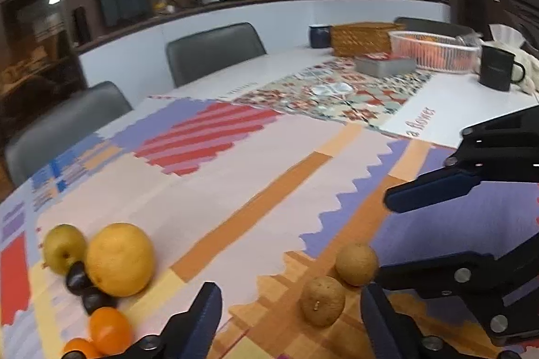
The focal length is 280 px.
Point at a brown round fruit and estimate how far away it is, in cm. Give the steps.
Pixel: (323, 296)
Endpoints: (299, 301), (344, 301)
Size in pixels = 344 - 299 = 45 px
True size: about 2.5 cm
Distance from the camera = focal length * true size / size in pixels = 280 * 2.5 / 45 = 15.6 cm
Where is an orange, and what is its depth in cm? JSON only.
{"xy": [110, 330], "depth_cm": 13.8}
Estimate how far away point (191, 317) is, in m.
0.09
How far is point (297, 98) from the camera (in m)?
0.45
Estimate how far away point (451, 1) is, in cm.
117.6
